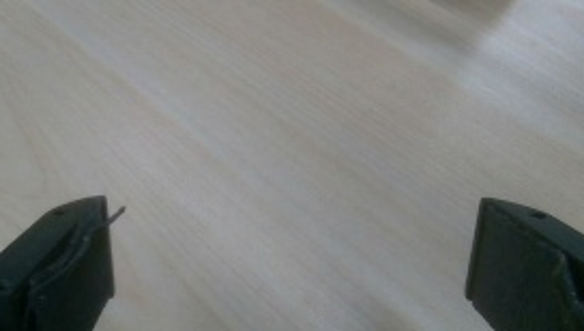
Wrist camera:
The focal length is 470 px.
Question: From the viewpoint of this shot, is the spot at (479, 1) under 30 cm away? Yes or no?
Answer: yes

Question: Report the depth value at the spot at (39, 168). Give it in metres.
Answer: 0.138 m

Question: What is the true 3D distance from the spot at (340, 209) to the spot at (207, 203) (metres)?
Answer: 0.039 m

